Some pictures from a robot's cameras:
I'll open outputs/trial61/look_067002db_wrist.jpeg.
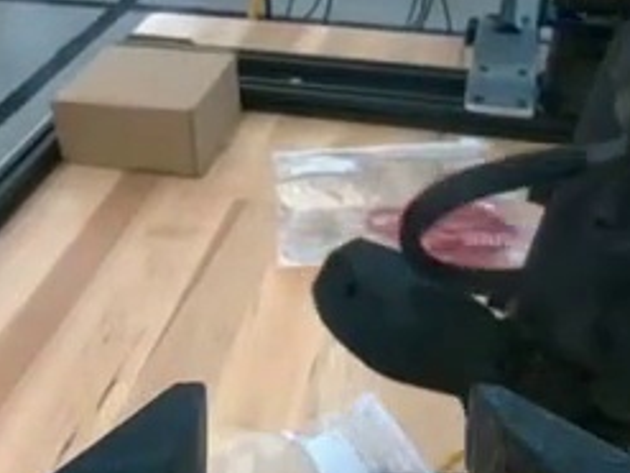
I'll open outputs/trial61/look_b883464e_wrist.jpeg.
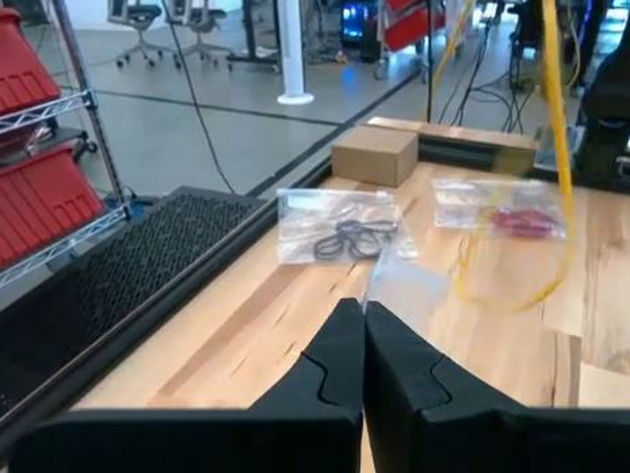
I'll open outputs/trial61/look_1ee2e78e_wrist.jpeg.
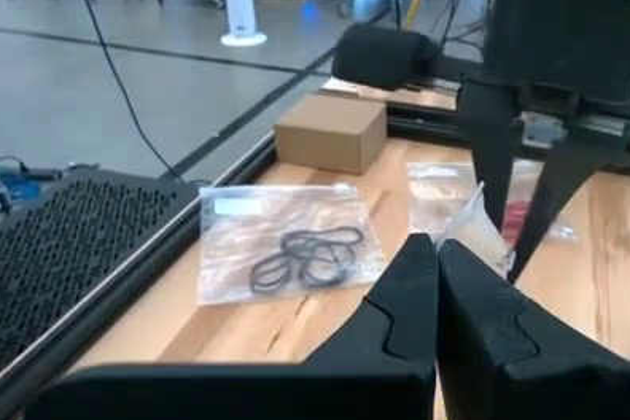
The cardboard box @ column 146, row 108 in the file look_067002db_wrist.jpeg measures 0.136 metres across.
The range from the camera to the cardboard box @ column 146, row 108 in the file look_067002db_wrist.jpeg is 0.568 metres.
